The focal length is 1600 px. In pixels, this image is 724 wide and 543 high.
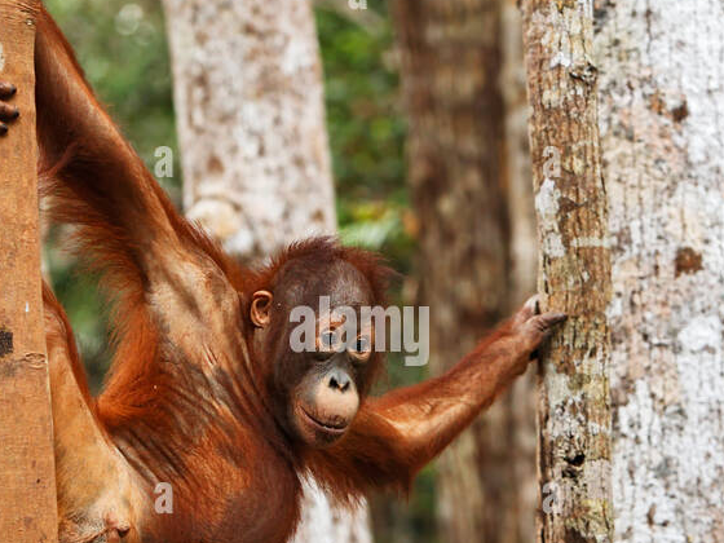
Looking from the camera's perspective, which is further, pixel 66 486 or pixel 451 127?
pixel 451 127

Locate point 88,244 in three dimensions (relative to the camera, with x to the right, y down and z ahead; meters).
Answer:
(-0.69, -0.07, 4.05)

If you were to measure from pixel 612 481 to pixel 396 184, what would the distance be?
269 inches

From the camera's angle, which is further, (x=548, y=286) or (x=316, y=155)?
(x=316, y=155)

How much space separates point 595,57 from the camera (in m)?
3.64

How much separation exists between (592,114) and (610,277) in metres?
0.36

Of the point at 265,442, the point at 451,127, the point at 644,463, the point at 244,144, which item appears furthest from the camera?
the point at 451,127

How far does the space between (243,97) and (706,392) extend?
8.61 feet

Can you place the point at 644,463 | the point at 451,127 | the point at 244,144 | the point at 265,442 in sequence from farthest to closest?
1. the point at 451,127
2. the point at 244,144
3. the point at 265,442
4. the point at 644,463

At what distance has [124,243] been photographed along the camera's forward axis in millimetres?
4027

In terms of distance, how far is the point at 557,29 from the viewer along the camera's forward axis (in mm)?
3638

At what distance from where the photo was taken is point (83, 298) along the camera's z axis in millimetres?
10044

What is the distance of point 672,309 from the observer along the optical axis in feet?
11.6

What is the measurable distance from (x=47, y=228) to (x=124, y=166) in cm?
47

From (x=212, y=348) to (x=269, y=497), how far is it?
41 centimetres

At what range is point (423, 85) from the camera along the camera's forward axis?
7.61 metres

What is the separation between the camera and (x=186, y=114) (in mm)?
5788

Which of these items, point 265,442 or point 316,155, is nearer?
point 265,442

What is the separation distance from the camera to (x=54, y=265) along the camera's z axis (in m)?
9.53

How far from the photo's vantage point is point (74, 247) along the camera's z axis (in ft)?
13.5

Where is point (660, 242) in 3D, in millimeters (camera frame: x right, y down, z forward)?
(666, -64, 3592)

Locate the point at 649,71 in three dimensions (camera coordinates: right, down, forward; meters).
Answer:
(0.65, -0.45, 3.66)

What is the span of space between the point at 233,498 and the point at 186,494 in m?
0.13
